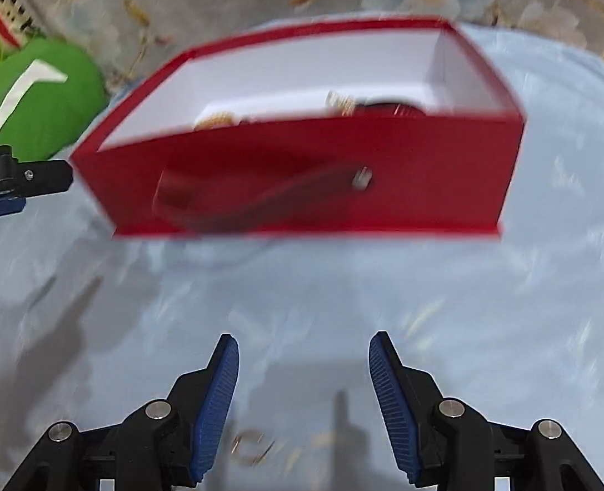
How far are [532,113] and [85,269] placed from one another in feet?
1.610

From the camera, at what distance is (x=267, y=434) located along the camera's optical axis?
0.508 ft

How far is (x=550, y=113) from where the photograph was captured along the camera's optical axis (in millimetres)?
302

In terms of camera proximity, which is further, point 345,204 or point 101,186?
point 101,186

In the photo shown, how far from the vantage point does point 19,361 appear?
0.209m

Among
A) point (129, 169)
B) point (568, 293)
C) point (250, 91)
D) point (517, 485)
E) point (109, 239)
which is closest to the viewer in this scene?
point (517, 485)

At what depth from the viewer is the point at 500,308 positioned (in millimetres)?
176

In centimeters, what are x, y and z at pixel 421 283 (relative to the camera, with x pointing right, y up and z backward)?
(7.2, -2.3, -19.9)

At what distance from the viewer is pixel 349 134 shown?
0.594ft

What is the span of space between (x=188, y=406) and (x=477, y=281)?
180 millimetres

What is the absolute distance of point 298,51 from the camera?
0.366 m

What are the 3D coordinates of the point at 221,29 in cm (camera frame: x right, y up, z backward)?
(-13.6, 36.5, -48.9)

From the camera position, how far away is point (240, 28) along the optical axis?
19.22 inches

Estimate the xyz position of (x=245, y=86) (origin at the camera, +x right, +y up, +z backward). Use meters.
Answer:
(-0.073, 0.207, -0.411)

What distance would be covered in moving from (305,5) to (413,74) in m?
0.223

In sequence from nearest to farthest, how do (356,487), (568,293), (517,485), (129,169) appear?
(517,485) → (356,487) → (568,293) → (129,169)

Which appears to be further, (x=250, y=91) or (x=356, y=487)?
(x=250, y=91)

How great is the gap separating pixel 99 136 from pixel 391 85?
12.85 inches

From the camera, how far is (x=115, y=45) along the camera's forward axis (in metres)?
0.511

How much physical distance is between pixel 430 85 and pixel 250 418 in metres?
0.395

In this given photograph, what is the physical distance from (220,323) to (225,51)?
0.339m

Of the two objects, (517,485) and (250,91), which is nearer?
(517,485)

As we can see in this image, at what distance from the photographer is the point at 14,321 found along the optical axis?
9.54 inches
